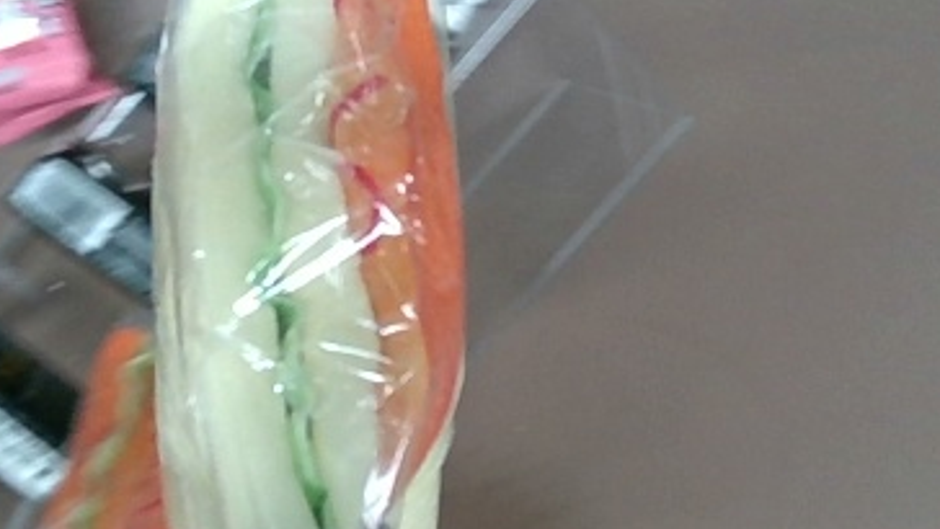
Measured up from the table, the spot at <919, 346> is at 0.0 cm.
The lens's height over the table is 48.6 cm.
